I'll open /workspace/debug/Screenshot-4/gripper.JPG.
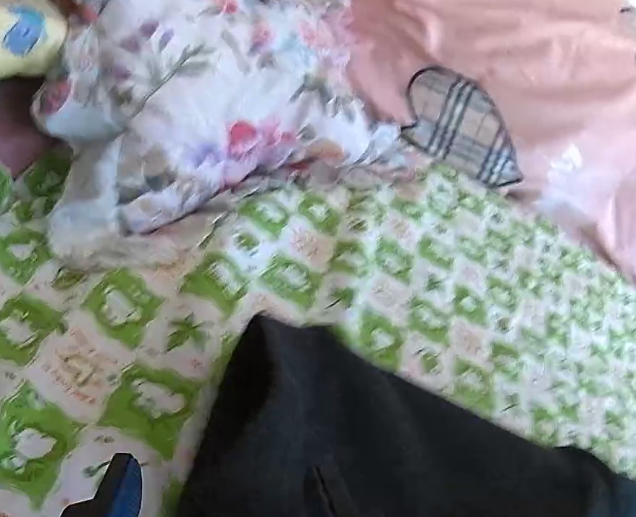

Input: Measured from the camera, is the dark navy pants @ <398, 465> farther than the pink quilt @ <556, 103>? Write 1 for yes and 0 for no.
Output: 0
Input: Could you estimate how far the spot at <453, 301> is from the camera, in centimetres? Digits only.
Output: 37.8
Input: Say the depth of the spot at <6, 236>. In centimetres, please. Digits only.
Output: 22.0
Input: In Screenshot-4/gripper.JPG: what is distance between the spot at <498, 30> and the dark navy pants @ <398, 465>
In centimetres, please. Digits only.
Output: 54.5
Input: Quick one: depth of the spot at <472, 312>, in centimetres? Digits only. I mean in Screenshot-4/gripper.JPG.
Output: 37.8
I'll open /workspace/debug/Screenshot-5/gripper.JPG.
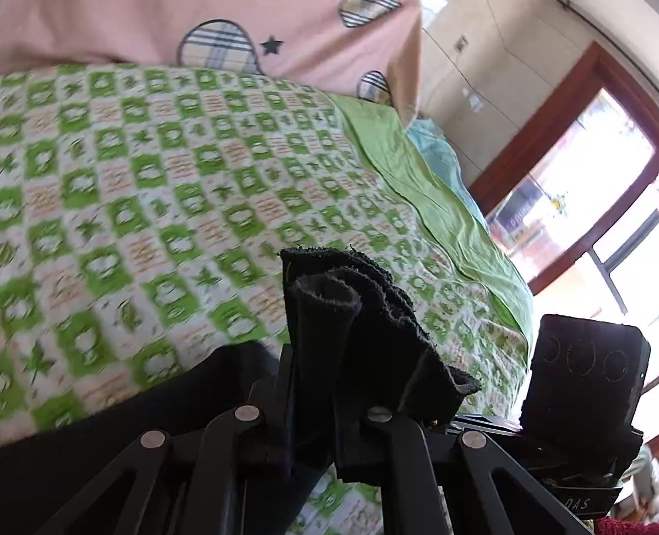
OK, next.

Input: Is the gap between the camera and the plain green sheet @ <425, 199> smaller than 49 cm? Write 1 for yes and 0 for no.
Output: 0
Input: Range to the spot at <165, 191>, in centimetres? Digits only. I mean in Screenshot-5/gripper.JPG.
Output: 28.0
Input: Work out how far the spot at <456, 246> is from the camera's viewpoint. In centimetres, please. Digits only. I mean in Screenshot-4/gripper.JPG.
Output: 45.1
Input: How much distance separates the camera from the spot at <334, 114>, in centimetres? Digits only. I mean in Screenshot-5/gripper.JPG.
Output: 55.4
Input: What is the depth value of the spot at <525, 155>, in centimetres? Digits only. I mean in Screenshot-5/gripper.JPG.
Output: 152.5
